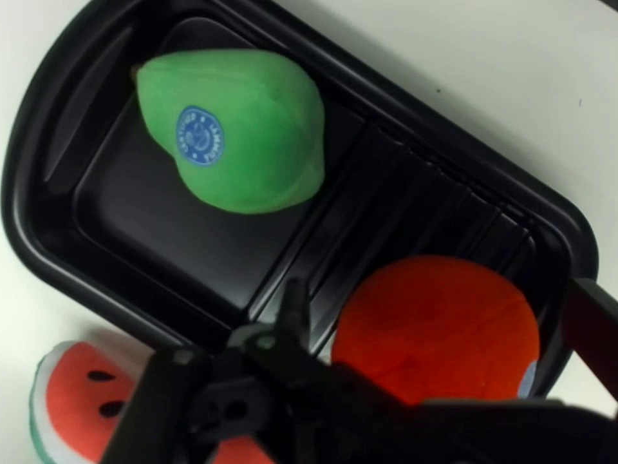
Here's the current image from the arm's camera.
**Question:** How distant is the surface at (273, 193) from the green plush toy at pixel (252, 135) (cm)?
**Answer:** 2.5

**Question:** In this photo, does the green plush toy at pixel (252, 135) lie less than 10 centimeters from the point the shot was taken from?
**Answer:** No

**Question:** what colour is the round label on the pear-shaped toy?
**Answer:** The label is blue.

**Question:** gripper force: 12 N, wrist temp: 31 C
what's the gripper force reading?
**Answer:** The gripper force is 12 N.

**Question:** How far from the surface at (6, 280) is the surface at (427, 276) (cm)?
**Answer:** 20.8

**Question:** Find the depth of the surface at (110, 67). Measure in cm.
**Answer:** 21.7

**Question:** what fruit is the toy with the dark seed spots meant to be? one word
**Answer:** Watermelon

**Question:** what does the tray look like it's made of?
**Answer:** It looks like smooth, hard plastic.

